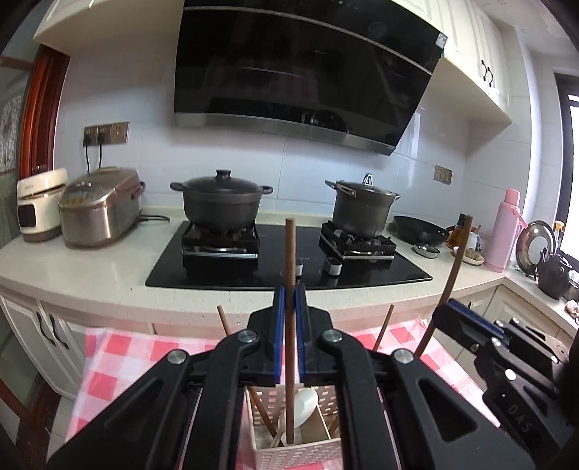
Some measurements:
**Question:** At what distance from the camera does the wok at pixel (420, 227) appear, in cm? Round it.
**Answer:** approximately 96 centimetres

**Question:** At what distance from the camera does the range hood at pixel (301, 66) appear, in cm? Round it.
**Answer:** approximately 59 centimetres

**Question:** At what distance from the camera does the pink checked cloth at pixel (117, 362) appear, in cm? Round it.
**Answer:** approximately 30 centimetres

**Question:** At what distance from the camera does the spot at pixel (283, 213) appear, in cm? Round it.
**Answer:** approximately 98 centimetres

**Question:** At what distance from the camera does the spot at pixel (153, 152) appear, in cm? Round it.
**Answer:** approximately 77 centimetres

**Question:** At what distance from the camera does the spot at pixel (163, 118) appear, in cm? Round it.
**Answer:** approximately 73 centimetres

